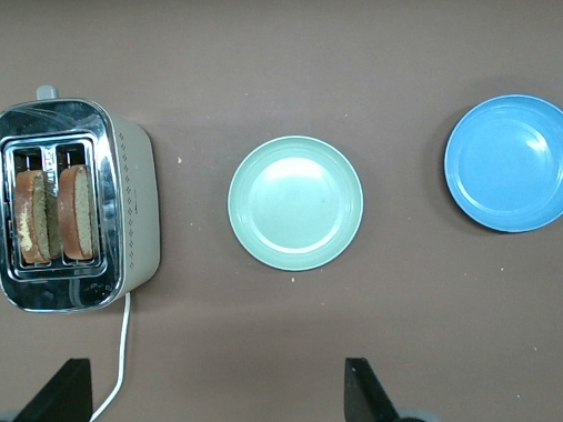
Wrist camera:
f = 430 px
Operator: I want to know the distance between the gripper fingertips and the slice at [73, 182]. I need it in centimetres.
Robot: 35.4 cm away.
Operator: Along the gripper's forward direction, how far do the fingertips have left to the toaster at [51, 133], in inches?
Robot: 13.3 in forward.
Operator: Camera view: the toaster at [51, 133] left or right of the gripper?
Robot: Left, I think.
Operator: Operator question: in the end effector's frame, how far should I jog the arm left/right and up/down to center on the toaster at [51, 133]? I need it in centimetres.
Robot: Move the gripper 21.5 cm left and 11.5 cm up.
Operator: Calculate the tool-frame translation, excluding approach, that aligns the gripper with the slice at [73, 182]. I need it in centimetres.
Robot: To line the gripper up with the slice at [73, 182] in its own frame, it should move 17.6 cm left and 6.0 cm up.
